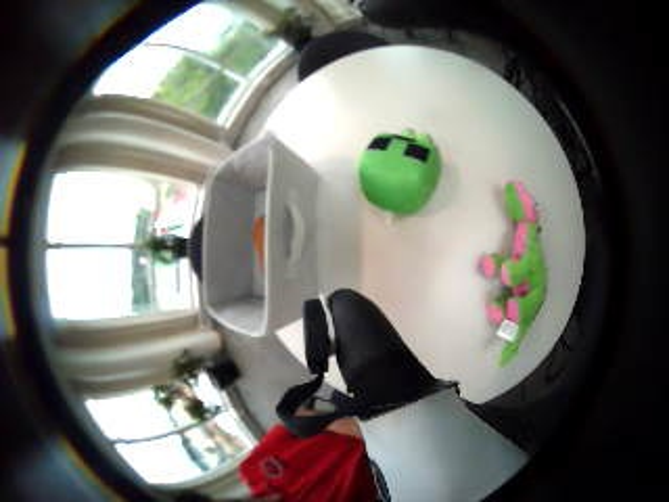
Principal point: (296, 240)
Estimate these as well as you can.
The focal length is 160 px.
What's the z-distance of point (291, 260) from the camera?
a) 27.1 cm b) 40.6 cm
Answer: a)
